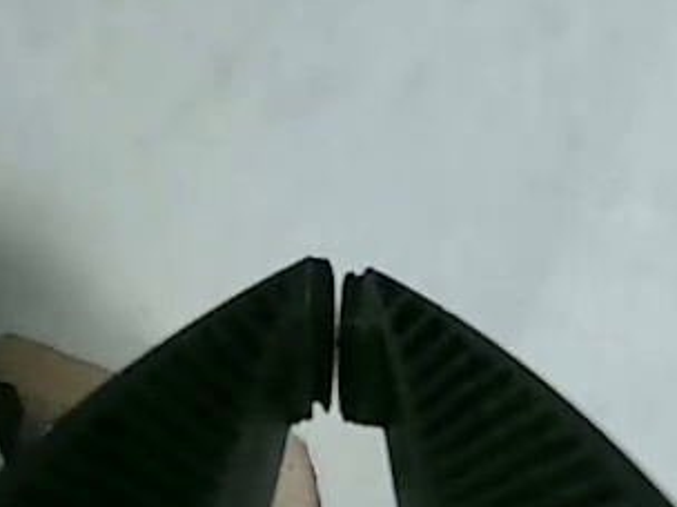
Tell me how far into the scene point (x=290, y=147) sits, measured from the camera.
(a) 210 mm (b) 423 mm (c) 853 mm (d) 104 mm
(a) 210 mm
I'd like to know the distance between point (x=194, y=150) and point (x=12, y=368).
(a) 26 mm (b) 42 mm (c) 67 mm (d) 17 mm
(c) 67 mm
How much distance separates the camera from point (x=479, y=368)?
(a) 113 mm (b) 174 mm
(a) 113 mm
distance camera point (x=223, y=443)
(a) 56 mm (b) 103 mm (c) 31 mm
(b) 103 mm
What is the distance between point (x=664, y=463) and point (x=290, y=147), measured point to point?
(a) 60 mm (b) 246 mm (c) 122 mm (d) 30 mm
(c) 122 mm
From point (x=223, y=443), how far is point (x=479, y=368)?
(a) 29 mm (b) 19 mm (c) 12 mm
(a) 29 mm
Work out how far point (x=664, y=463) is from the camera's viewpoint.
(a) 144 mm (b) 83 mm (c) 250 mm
(c) 250 mm
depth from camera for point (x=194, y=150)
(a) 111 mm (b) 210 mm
(b) 210 mm
